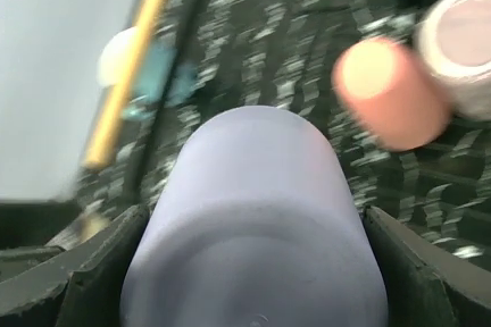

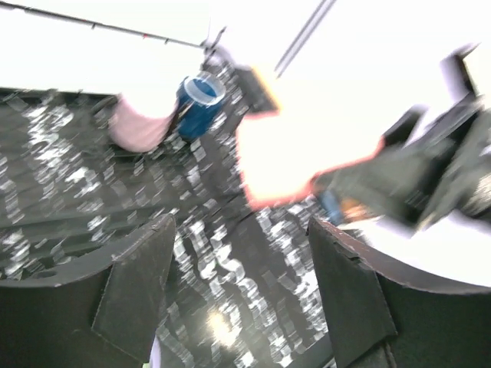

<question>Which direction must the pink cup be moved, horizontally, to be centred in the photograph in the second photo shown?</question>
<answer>Right</answer>
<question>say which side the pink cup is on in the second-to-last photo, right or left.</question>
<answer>Right</answer>
